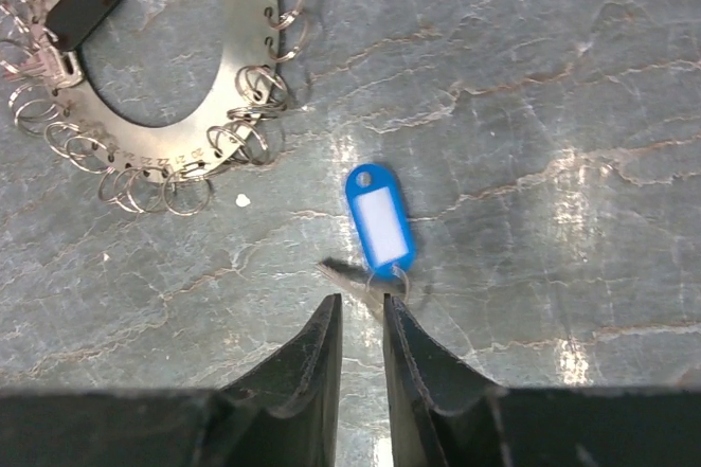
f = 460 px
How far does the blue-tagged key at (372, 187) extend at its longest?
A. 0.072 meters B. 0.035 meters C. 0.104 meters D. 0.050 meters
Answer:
D
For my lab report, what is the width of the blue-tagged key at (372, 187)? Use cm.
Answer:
2.1 centimeters
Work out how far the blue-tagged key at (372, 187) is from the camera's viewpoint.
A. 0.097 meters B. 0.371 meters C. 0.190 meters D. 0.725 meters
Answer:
C
